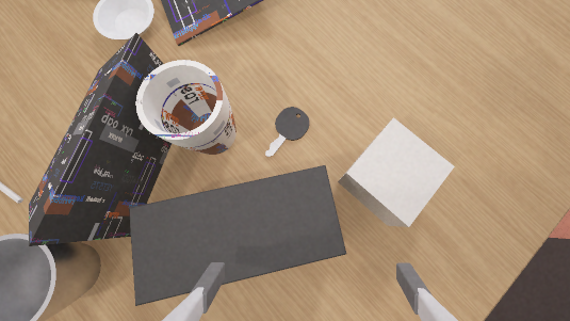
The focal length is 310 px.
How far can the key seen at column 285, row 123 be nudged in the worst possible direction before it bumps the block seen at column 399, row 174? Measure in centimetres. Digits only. 4.7
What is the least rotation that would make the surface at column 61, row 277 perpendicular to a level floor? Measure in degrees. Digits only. 2
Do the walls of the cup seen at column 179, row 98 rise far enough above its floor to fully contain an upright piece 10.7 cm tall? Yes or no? no
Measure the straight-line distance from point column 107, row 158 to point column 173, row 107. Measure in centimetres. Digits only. 5.7
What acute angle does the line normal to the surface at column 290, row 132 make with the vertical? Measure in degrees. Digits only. 1
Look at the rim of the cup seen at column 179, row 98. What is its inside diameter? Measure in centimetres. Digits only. 4.4
